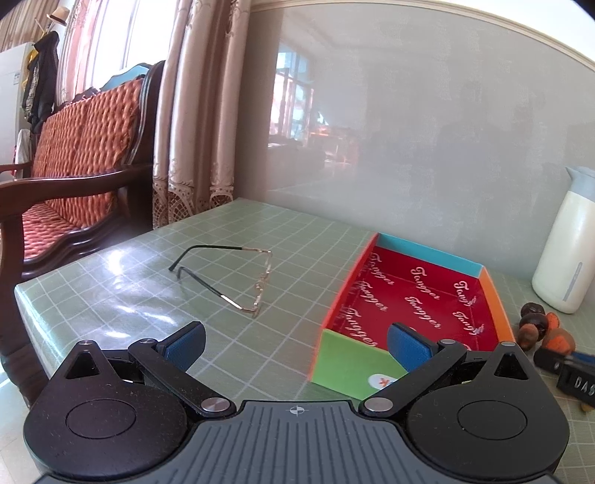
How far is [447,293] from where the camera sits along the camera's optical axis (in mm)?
349

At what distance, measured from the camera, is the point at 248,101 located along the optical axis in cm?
61.5

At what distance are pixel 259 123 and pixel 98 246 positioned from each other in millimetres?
524

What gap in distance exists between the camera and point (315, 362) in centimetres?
18.9

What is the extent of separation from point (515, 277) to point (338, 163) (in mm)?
454

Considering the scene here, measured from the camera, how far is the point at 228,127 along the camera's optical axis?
0.584m

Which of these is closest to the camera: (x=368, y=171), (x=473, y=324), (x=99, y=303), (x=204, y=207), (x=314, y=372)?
(x=314, y=372)

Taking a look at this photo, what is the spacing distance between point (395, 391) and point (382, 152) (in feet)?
1.789

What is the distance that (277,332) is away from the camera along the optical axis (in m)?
0.251

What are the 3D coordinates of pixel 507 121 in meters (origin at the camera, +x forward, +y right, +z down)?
(0.380, 0.410, -0.265)

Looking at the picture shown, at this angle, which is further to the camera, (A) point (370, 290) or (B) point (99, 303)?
(A) point (370, 290)

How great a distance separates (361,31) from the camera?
44.0cm

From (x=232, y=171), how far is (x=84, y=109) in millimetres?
828

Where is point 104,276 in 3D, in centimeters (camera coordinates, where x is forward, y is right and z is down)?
(27.7, -23.4, 2.3)

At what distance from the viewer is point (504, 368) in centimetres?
7.4

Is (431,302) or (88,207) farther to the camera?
(88,207)

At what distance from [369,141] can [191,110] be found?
398 millimetres

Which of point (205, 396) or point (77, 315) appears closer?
point (205, 396)

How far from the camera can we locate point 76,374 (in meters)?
0.063

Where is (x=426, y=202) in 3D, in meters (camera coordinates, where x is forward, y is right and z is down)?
(0.519, 0.264, -0.112)

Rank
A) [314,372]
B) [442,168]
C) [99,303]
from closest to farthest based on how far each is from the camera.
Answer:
1. [314,372]
2. [99,303]
3. [442,168]

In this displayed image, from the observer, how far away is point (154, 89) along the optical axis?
58.2 cm

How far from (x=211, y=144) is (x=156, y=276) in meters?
0.432
